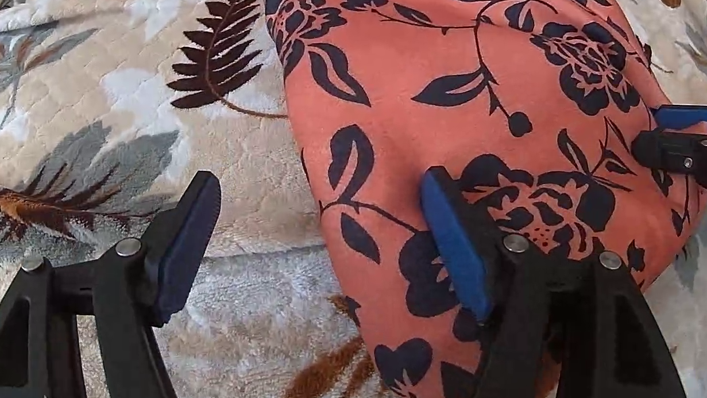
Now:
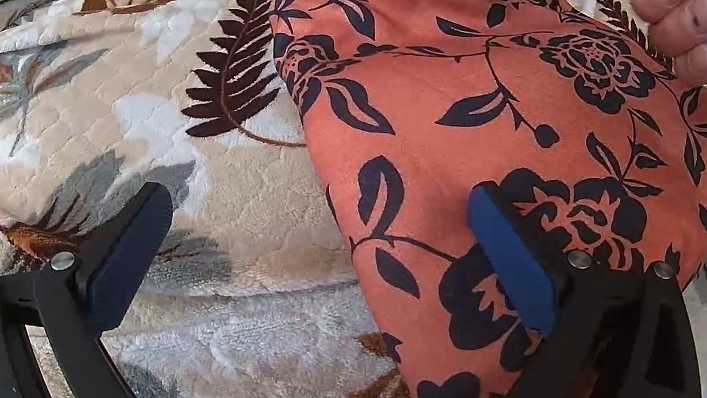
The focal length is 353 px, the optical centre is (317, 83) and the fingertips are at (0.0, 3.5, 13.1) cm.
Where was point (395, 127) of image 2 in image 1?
[371, 99]
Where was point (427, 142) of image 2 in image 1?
[400, 116]
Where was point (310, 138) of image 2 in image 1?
[290, 101]
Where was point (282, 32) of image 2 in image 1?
out of view
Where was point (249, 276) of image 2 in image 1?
[226, 237]
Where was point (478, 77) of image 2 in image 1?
[461, 55]
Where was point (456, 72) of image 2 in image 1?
[440, 48]
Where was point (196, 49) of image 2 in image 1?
[183, 28]
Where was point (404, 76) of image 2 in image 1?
[386, 47]
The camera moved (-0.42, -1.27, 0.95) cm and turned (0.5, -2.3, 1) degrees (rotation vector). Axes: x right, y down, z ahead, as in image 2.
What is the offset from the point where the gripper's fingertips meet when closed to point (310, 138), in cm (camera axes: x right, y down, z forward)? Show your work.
Same point in image 1: (290, 101)
Lens distortion: small
Without the rotation = (290, 101) rotated by (-0.5, 2.3, -1) degrees = (305, 104)
Parallax in y = 104 - 138 = -34 px
Pixels from centre = 104 - 83 = 21 px
Depth = (focal length * move down - pixels from centre * move ahead) / parallax = (353 * (-1.27) - 21 * 0.95) / (-34) = (-448.31 - 19.95) / (-34) = -468.26 / (-34) = 13.8 cm
Right of the camera = (x - centre x) * depth / focal length = (310 - 317) * 13.8 / 353 = -0.3 cm
Down from the camera = (y - centre y) * depth / focal length = (138 - 83) * 13.8 / 353 = 2.2 cm
Offset = (right, down, depth) - fingertips = (-0.3, 2.2, 13.8) - (0.0, 3.5, 13.1) = (-0.3, -1.3, 0.7) cm
Between the fingers? maybe
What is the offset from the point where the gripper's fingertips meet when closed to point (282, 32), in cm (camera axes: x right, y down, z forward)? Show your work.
Same point in image 1: out of view, so can't triangulate
Depth by eye ≈ 20.6 cm
Right of the camera = (x - centre x) * depth / focal length = (282 - 317) * 20.6 / 353 = -2.0 cm
Down from the camera = (y - centre y) * depth / focal length = (32 - 83) * 20.6 / 353 = -3.0 cm
Offset = (right, down, depth) - fingertips = (-2.0, -3.0, 20.6) - (0.0, 3.5, 13.1) = (-2.0, -6.5, 7.5) cm
Between the fingers? no
